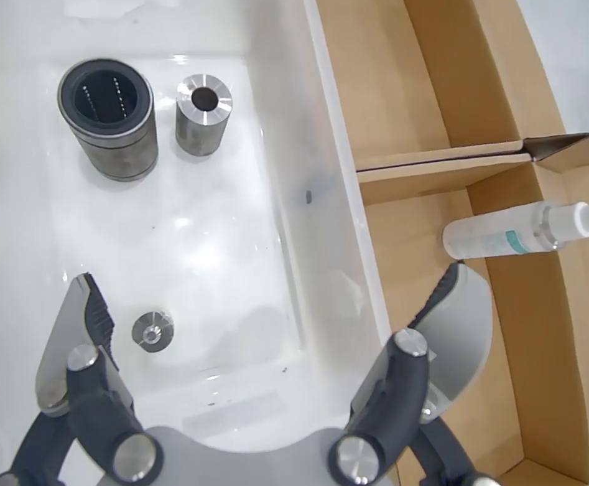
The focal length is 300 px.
<question>Let me know the depth of the steel bushing seen at [203, 106]. Tell me briefly.</question>
<answer>Around 20.8 cm.</answer>
<question>I want to know how far the white spray bottle seen at [512, 234] is from the camera. Answer in a sentence.</question>
<answer>The camera is 25.6 cm from the white spray bottle seen at [512, 234].</answer>
<question>Give me the range from the camera to the small steel disc seen at [153, 330]. Tell me briefly.</question>
<answer>Estimated at 20.7 cm.</answer>
<question>Estimate depth: pixel [430, 142]. Answer in a sentence.</question>
<answer>It's about 33.9 cm away.</answer>
<question>How far away from the viewer does pixel [533, 74] sit? Answer in a sentence.</question>
<answer>Its depth is about 45.9 cm.</answer>
<question>I need to know which of pixel [267, 171] and pixel [351, 53] is farther from the camera. Tell me briefly.</question>
<answer>Pixel [351, 53], by depth.</answer>
